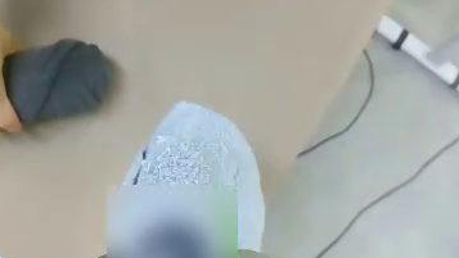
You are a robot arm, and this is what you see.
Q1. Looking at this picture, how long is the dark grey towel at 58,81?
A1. Looks like 0.11 m.

